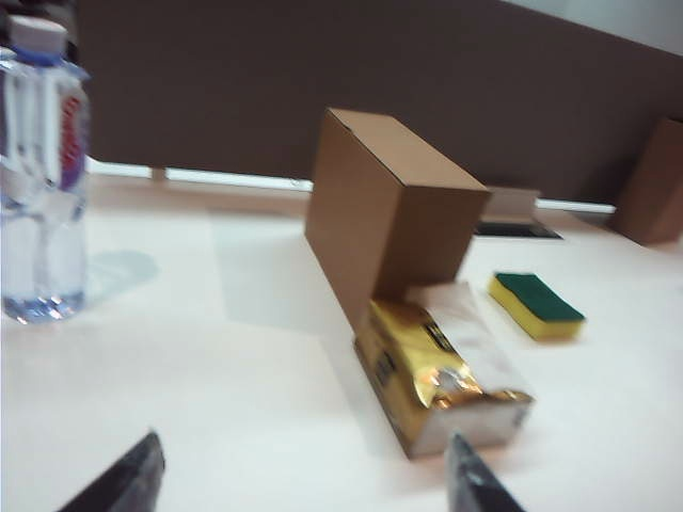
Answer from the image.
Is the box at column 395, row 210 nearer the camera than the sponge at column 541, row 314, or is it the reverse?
the box
